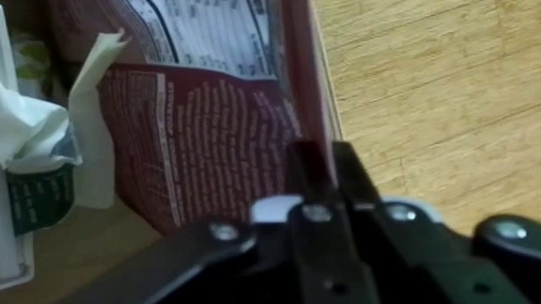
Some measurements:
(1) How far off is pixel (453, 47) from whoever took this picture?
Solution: 144.7 cm
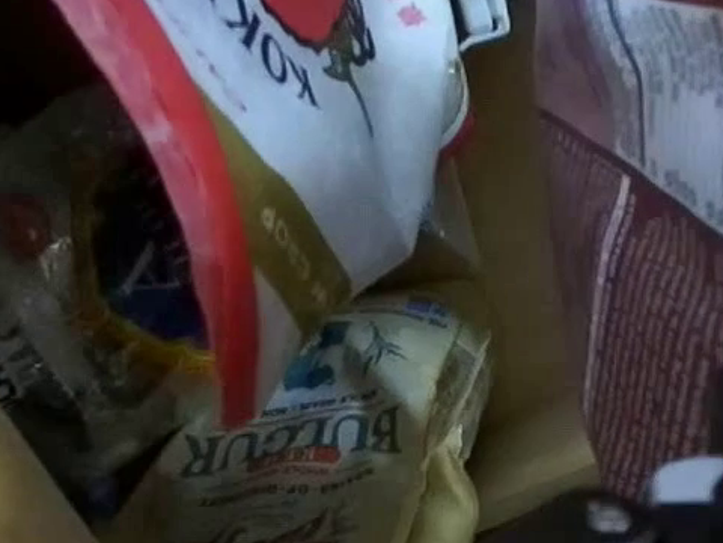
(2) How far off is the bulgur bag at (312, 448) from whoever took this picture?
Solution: 43.1 cm
